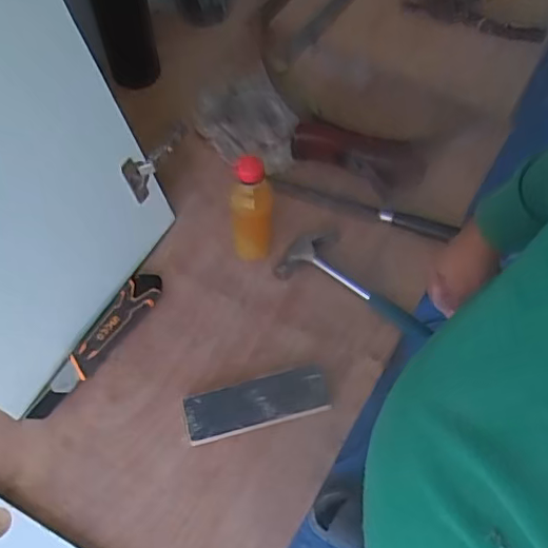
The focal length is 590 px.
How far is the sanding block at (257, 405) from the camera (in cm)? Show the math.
Edge pixels: (185, 423), (328, 384)
Physical span: about 18.5 cm
Span in the image = sqrt((328 - 185)^2 + (423 - 384)^2) = 148 px
Distance = focal length * physical span / span in the image = 590 * 18.5 / 148 = 73.8 cm
